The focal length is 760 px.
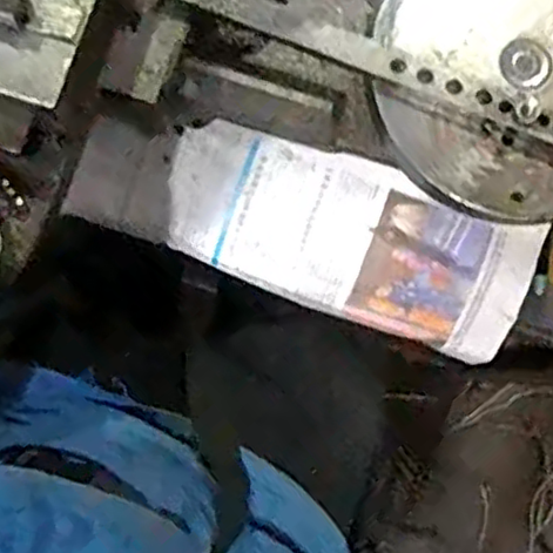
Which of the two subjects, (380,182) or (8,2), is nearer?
(8,2)

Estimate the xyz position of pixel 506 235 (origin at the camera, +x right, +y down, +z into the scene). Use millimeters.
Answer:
(171, -31, 571)

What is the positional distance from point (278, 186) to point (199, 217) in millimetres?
66

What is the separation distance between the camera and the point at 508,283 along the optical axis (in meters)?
0.568

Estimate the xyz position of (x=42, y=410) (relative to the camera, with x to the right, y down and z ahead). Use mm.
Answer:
(-175, 99, 570)

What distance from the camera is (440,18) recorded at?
19.05 inches

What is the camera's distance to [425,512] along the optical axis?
1.327 metres

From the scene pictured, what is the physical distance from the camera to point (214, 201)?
57.7 cm

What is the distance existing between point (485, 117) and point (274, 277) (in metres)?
0.208

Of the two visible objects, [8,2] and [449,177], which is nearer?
[8,2]

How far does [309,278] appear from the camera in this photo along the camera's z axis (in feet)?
1.936

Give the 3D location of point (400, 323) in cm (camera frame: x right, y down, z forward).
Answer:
(9.6, 3.6, 59.2)

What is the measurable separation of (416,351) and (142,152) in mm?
310

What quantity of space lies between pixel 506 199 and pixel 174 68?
0.726ft

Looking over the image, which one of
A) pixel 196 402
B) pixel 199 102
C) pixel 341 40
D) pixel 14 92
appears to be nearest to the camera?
pixel 14 92

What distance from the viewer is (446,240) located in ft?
1.868

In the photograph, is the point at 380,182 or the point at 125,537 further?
the point at 380,182

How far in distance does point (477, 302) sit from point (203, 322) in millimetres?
222

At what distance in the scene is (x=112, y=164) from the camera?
566mm

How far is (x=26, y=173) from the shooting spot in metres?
0.445

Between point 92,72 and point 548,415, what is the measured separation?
3.639ft

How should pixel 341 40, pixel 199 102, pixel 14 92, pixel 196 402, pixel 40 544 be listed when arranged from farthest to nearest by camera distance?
pixel 196 402 → pixel 199 102 → pixel 341 40 → pixel 14 92 → pixel 40 544

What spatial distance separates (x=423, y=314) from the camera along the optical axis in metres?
0.586
